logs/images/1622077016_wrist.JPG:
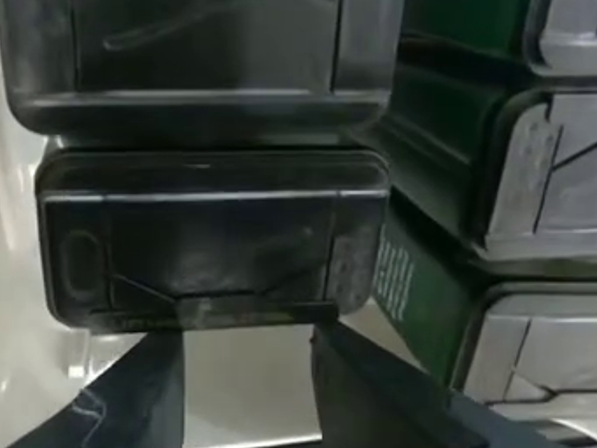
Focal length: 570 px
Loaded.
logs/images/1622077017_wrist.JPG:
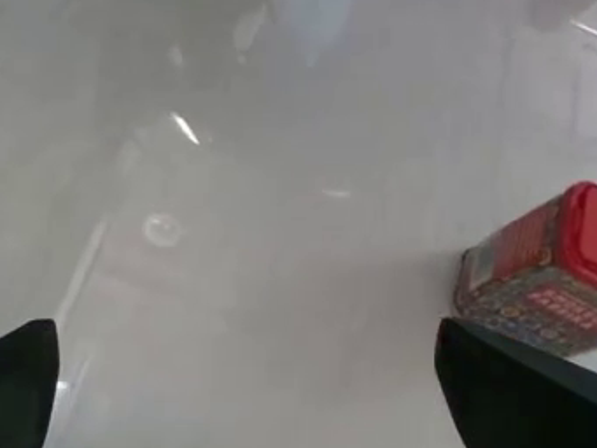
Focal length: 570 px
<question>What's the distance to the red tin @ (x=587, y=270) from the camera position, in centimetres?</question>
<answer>25.0</answer>
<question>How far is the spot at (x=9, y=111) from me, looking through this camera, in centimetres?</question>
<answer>26.9</answer>
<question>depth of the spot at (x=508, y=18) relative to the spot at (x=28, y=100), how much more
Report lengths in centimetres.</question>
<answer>16.0</answer>
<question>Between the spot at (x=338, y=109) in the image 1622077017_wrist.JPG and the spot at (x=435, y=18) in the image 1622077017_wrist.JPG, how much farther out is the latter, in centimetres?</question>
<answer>6.4</answer>
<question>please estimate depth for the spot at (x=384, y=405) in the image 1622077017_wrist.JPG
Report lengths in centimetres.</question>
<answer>27.8</answer>
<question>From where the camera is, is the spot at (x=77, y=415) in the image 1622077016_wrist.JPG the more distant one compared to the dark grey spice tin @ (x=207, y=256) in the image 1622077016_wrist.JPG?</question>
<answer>No</answer>
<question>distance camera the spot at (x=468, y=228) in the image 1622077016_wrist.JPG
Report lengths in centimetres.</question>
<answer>11.0</answer>
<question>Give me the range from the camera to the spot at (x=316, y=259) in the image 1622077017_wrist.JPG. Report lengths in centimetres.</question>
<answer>29.7</answer>
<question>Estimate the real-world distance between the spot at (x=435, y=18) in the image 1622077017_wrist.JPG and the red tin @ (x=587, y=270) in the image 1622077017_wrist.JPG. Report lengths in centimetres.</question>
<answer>22.5</answer>
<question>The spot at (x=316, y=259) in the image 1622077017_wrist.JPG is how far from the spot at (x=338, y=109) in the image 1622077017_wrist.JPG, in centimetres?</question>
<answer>9.9</answer>
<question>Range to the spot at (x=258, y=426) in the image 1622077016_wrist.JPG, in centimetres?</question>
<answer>15.6</answer>
